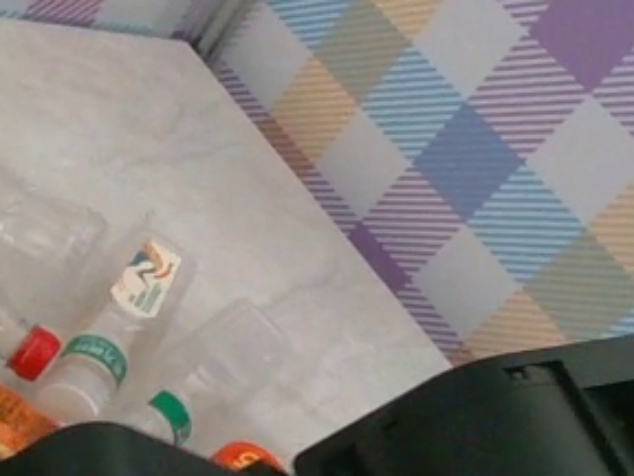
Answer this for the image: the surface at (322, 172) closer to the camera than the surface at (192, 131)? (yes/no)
No.
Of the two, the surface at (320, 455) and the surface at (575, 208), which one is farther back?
The surface at (575, 208).
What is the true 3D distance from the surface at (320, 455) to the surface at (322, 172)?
32.3 inches.
